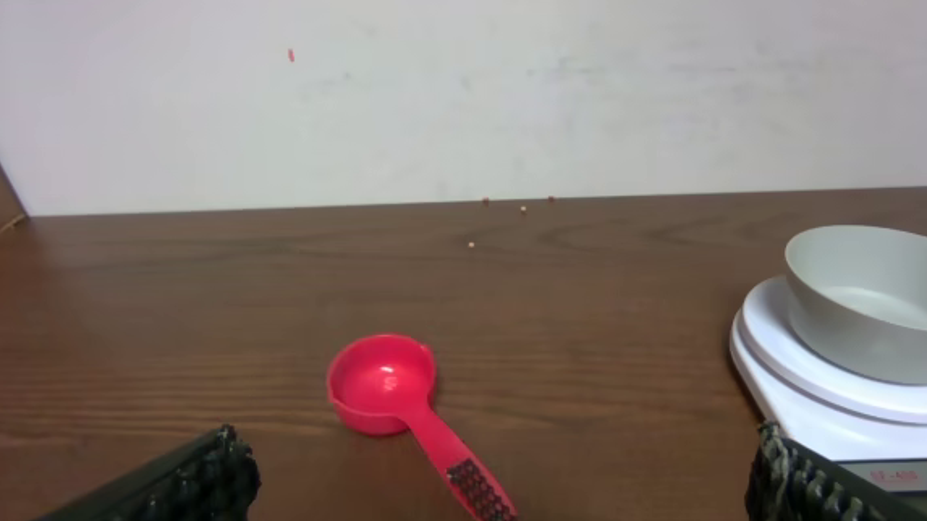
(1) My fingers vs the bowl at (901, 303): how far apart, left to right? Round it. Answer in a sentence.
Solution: I need to move sideways to line up with the bowl at (901, 303), and the move is 0.26 m to the right.
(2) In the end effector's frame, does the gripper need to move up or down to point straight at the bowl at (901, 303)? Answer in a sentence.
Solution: In the tool frame, pointing straight at the bowl at (901, 303) requires the gripper to move down.
